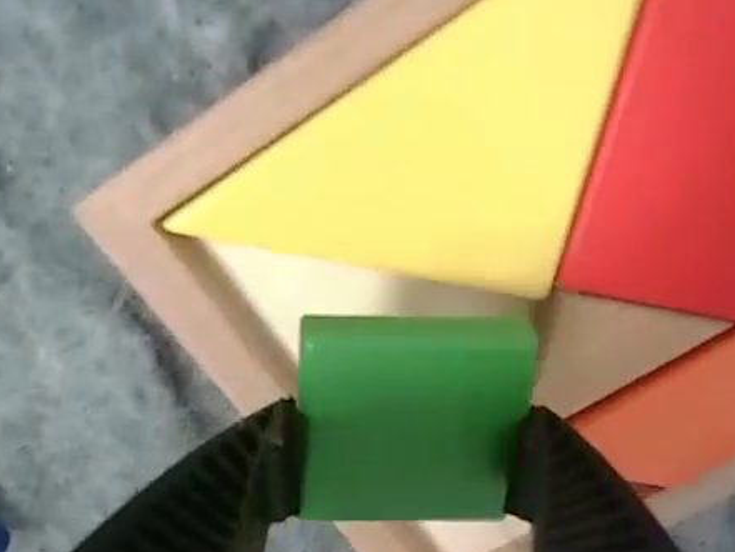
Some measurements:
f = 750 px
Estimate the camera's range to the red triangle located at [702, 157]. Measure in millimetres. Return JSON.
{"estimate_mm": 132}
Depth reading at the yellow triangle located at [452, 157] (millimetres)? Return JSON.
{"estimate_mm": 129}
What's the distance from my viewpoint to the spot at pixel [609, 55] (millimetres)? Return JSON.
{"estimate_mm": 125}
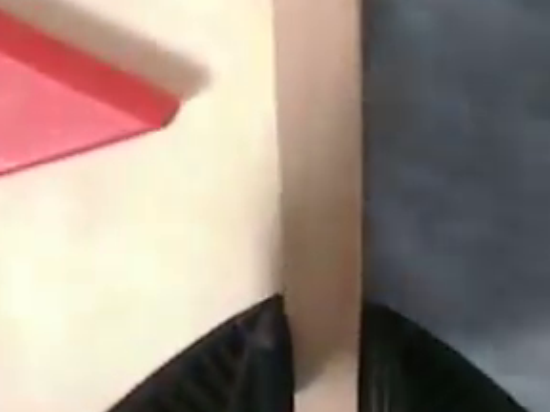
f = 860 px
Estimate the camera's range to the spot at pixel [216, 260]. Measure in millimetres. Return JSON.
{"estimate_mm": 121}
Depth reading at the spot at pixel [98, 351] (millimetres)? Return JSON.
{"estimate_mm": 131}
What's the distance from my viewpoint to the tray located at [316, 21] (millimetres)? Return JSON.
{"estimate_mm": 97}
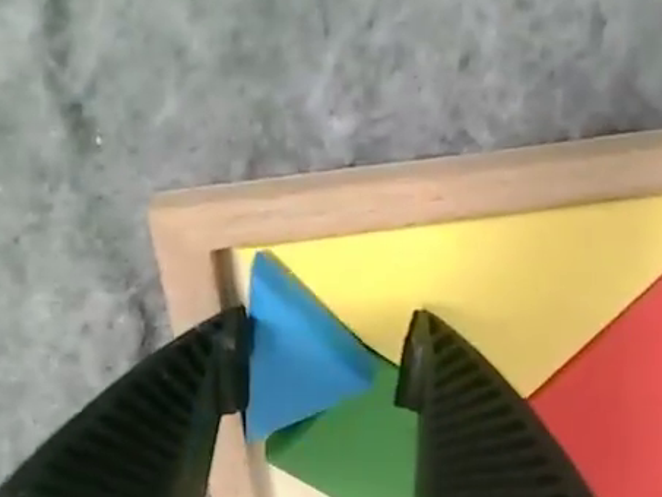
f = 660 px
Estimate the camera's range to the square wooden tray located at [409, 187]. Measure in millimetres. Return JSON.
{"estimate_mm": 125}
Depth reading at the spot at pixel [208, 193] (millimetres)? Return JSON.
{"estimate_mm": 123}
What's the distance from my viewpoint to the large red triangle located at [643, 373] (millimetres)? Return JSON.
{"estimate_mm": 150}
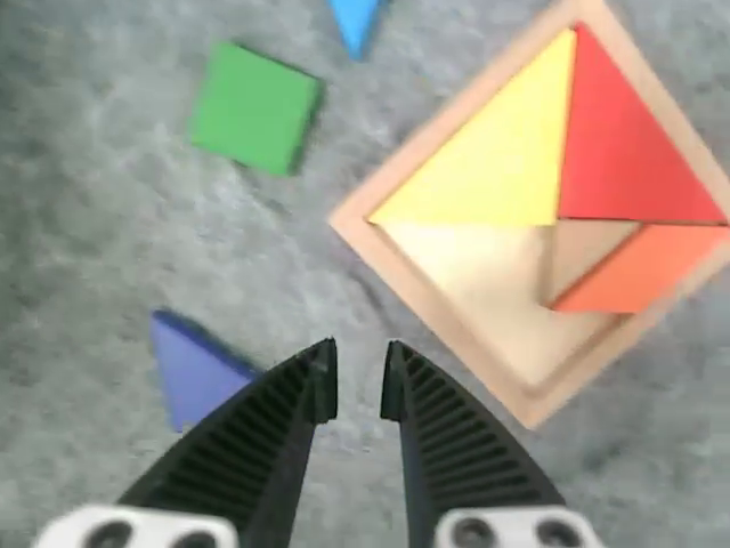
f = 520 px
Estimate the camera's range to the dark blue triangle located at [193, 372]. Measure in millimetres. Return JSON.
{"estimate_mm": 194}
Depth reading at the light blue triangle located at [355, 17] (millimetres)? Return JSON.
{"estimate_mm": 176}
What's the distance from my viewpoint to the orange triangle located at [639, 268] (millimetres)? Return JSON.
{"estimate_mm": 197}
